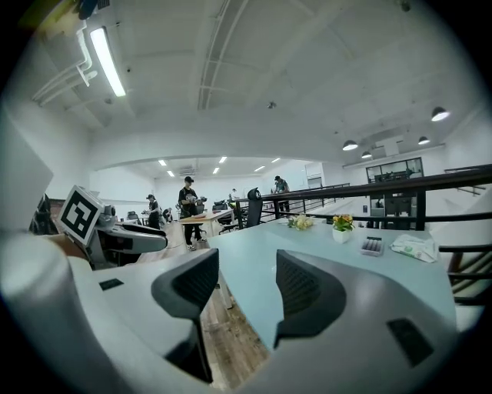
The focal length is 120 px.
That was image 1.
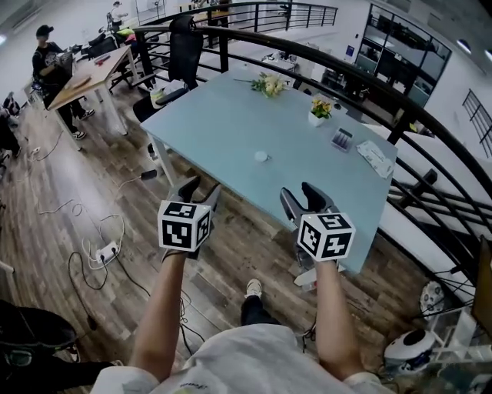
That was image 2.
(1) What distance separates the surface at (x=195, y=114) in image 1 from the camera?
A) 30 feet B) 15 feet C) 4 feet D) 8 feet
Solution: D
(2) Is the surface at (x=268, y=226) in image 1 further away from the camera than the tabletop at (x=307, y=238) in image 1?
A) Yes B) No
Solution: A
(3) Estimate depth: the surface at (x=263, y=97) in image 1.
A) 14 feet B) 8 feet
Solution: B
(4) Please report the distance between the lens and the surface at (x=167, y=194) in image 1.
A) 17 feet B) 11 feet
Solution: A
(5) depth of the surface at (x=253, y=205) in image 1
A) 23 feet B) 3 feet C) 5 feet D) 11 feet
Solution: C
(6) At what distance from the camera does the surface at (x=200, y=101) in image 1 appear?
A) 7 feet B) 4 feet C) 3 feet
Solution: A
